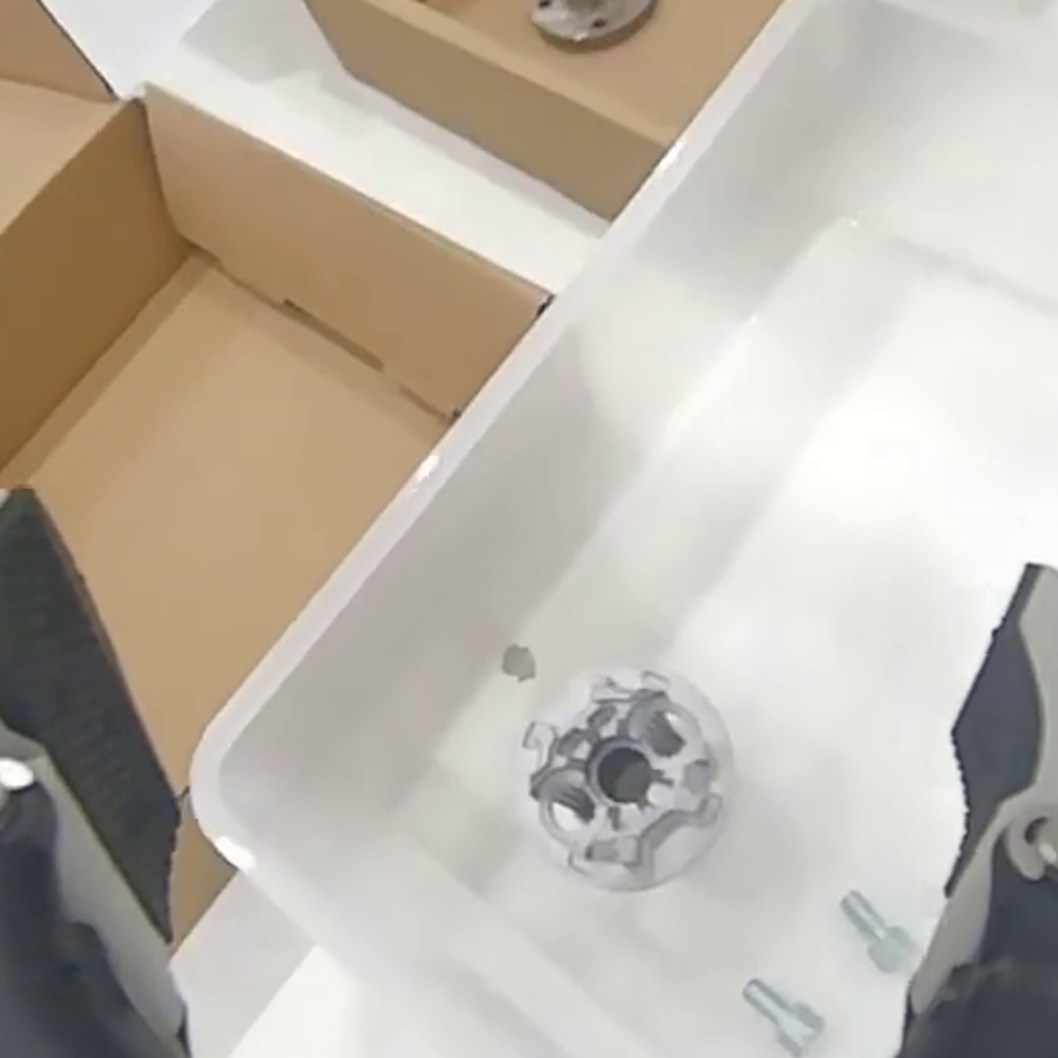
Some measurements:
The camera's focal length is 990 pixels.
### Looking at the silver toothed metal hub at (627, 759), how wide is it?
Approximately 5.9 centimeters

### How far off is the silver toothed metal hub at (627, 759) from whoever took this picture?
Approximately 27.3 centimeters

